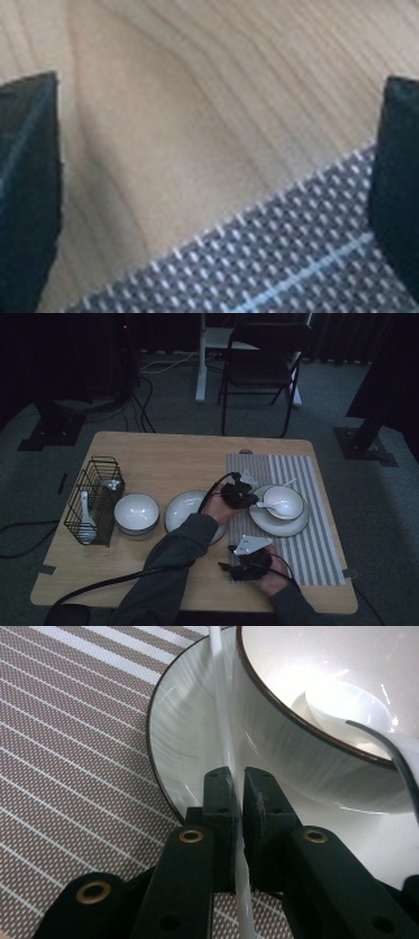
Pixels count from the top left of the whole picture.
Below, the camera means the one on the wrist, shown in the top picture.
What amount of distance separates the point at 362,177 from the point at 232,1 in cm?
4.0

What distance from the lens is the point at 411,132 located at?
8.6 centimetres

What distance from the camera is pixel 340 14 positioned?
12.9 cm

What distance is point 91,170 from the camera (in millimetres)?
111

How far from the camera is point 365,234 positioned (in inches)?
4.34

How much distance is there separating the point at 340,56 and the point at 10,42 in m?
0.059

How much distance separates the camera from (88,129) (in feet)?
0.376

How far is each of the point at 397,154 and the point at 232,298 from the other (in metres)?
0.033

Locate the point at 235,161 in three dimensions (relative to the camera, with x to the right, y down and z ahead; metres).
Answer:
(0.004, 0.001, 0.114)

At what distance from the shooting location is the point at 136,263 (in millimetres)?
105

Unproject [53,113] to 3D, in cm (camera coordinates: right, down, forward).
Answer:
(-2.1, -0.6, 9.0)

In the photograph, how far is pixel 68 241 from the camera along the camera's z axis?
0.348ft

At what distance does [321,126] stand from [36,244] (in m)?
0.057

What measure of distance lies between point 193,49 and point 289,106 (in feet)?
0.065

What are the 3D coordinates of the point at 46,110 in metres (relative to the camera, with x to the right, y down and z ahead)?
(-0.021, -0.006, 0.086)

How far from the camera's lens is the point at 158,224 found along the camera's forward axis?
4.27 inches

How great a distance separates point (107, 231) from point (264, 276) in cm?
2.4

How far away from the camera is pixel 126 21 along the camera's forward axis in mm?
125
